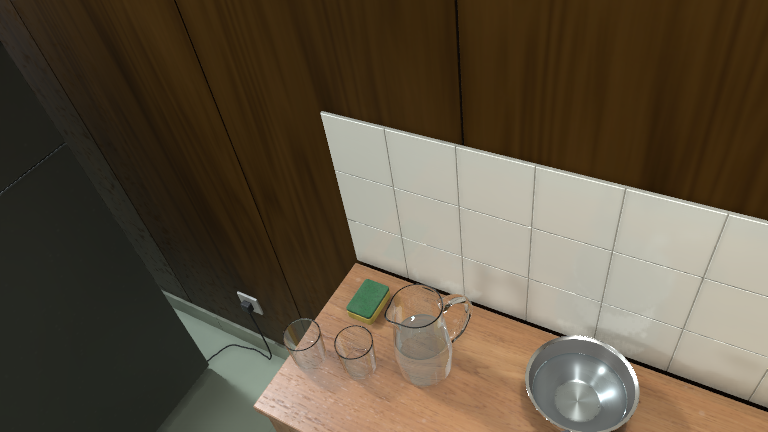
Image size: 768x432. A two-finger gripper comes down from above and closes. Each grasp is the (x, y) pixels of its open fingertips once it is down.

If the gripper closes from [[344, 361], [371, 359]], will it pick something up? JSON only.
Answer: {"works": false, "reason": "too_narrow"}

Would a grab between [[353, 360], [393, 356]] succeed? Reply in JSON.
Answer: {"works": false, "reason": "slips"}

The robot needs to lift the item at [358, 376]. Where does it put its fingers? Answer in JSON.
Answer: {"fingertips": [[337, 362], [378, 359]]}

